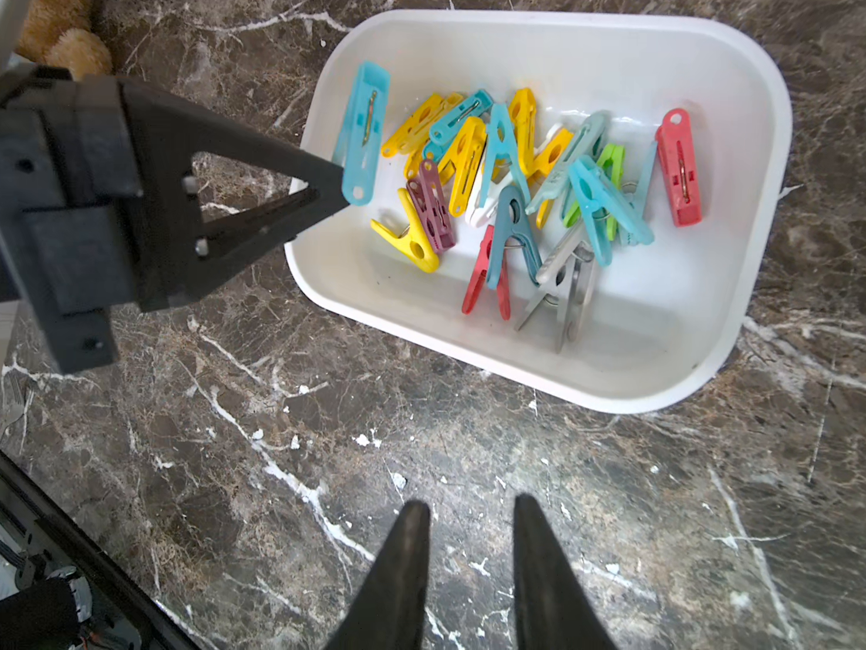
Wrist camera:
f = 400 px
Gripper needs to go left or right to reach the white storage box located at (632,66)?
right
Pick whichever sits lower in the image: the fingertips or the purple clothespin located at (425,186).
the fingertips
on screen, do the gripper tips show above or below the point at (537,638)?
above
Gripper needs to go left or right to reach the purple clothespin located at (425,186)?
left
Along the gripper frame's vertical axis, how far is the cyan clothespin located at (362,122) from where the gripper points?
up 74 millimetres
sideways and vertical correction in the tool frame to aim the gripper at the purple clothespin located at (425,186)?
left 30 millimetres, up 32 millimetres
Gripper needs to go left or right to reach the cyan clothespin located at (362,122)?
left
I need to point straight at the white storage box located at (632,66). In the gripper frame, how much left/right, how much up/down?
right 81 millimetres, up 95 millimetres
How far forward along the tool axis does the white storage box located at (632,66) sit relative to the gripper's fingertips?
about 164 millimetres
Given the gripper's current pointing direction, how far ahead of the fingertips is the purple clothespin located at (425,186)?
about 196 millimetres
